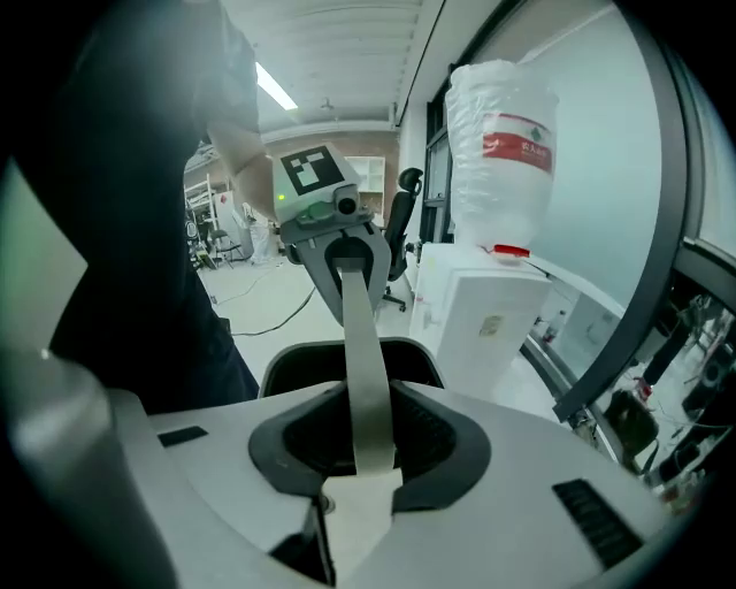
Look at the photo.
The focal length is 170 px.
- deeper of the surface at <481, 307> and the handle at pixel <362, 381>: The surface at <481, 307>.
